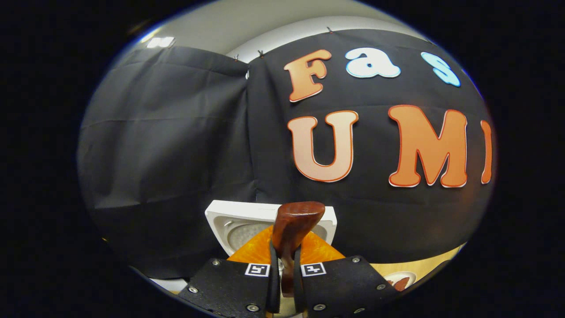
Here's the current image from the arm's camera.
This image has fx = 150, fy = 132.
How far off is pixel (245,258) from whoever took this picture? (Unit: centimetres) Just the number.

7.6

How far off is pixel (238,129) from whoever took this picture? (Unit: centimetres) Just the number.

80.7

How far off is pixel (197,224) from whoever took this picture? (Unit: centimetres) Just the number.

65.2

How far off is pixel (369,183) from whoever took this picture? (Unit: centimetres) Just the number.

41.6

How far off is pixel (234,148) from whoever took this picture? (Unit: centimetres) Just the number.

78.0

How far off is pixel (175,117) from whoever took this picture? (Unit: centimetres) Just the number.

53.0

